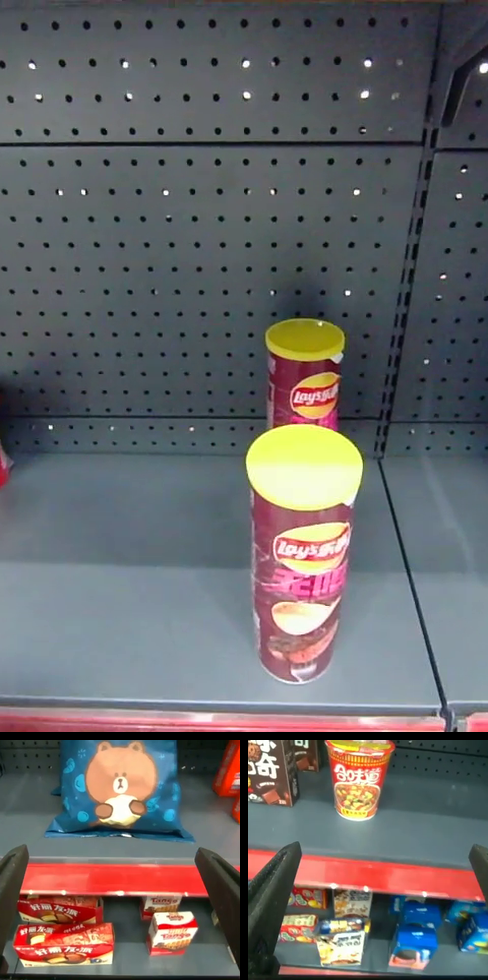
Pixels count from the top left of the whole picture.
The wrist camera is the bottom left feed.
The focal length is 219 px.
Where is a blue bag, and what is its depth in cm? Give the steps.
Position in the image: (118, 785)
Edge pixels: (61, 786), (180, 790)
Apparent span = √((180 − 61)² + (790 − 786)²) = 119 px
Physical span ≈ 15.8 cm
Distance from the camera = focal length × physical span ÷ apparent span = 219 × 15.8 ÷ 119 = 29.1 cm
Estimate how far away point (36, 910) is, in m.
0.635
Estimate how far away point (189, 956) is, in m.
0.606
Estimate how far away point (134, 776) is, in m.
0.268
